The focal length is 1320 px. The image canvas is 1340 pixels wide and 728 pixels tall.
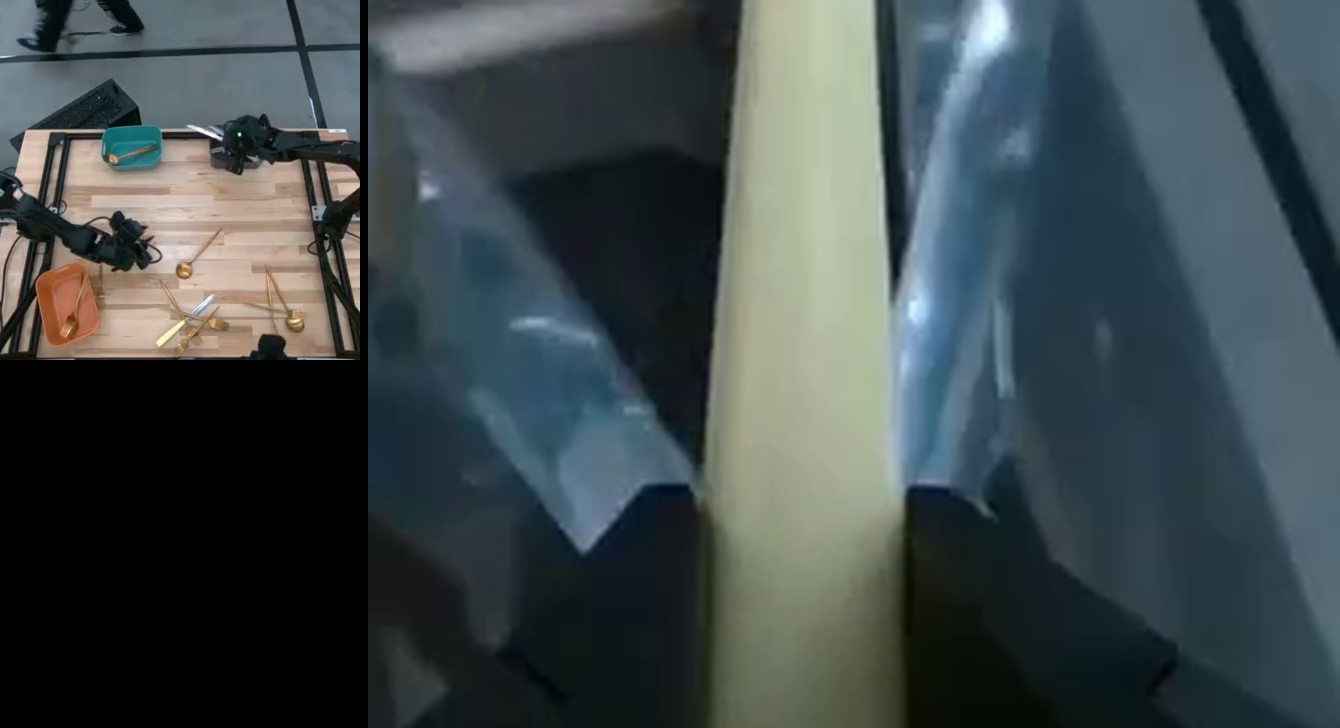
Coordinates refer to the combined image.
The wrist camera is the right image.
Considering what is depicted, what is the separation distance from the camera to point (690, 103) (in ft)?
0.798

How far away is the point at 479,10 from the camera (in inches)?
8.74

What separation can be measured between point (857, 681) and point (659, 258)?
0.151 m

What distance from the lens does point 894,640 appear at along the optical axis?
97 millimetres

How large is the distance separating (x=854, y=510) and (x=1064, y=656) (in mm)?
23

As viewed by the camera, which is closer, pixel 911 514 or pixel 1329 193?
pixel 911 514

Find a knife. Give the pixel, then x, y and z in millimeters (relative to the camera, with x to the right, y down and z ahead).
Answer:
(809, 196), at (-4, -14, 107)

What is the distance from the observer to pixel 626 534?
0.093m

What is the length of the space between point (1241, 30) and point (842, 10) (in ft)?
5.926

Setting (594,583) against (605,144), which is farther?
(605,144)

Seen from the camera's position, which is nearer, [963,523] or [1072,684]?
[1072,684]

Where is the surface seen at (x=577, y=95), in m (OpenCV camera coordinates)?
(-0.050, -0.048, 0.230)

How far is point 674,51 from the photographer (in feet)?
0.798

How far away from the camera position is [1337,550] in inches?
68.36

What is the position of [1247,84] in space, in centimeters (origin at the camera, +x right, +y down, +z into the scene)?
(50.9, -37.0, 179.8)

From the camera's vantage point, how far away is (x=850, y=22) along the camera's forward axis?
11.4 cm

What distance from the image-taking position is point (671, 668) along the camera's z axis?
0.076 meters
